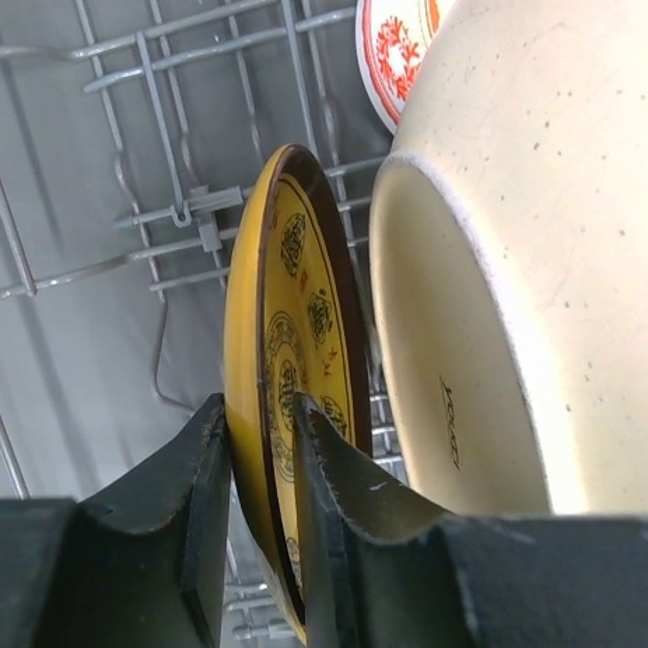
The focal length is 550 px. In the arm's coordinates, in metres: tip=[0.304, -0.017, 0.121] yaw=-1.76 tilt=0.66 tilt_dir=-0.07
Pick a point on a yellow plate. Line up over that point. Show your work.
Yellow plate: at (294, 325)
Going straight down, the gripper lands at: (262, 407)
Error right in the image ~ 0.007 m
Error up in the image ~ 0.013 m
Image right, in the arm's axes = (cos(yaw), sin(yaw)) = (cos(-1.76), sin(-1.76)) = (-0.188, -0.982)
Image up, in the arm's axes = (-sin(yaw), cos(yaw)) = (0.982, -0.188)
Move = error right * image right + error up * image up = 0.007 * (-0.188, -0.982) + 0.013 * (0.982, -0.188) = (0.011, -0.009) m
Goal = tip + move = (0.304, -0.017) + (0.011, -0.009) = (0.315, -0.026) m
Distance to move = sqrt(0.011**2 + (-0.009)**2) = 0.014 m
Already lined up (within 0.02 m)? 0.014 < 0.02, so yes
